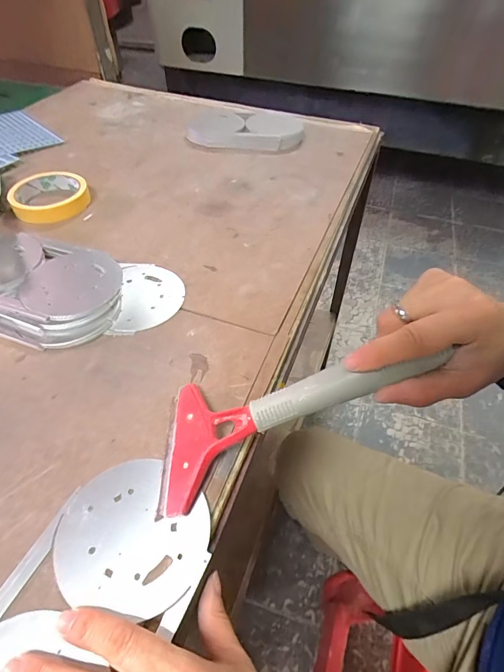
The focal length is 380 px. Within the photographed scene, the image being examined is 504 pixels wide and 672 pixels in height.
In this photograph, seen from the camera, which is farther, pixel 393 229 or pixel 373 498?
pixel 393 229

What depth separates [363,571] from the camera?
1.524ft

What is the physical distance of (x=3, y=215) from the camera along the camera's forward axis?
1.599 ft

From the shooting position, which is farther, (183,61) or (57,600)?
(183,61)

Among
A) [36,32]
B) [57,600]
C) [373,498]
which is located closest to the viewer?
[57,600]

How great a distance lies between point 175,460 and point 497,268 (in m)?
1.590

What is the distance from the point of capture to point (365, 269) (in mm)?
1565

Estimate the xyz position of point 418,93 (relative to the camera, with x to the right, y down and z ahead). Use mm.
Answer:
(576, -837, 1317)

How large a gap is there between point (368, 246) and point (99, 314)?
148.3cm

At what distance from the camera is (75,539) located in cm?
24.3

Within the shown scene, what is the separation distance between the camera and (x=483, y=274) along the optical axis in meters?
1.445

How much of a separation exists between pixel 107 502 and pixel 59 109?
0.728 metres

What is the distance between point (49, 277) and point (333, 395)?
0.308m

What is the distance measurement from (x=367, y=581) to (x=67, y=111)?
34.92 inches

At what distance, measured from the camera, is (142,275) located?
418 millimetres

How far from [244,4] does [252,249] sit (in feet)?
4.570

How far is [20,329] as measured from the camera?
35.2cm

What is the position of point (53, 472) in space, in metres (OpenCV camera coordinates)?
(-0.141, 0.097, 0.270)

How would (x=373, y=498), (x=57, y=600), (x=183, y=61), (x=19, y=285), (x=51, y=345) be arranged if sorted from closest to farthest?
(x=57, y=600) < (x=51, y=345) < (x=19, y=285) < (x=373, y=498) < (x=183, y=61)

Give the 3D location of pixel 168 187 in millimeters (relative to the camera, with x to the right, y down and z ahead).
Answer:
(-120, -212, 547)

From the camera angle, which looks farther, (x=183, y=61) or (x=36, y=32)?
(x=183, y=61)

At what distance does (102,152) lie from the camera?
2.043 feet

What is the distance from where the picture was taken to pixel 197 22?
5.161 ft
